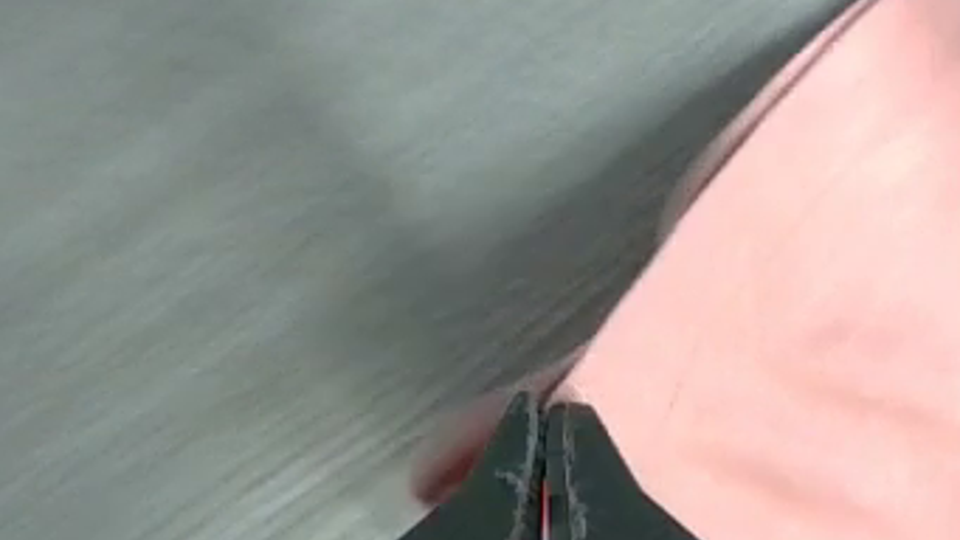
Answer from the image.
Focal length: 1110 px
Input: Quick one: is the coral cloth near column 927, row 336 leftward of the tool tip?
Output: no
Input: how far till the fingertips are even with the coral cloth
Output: about 51 millimetres
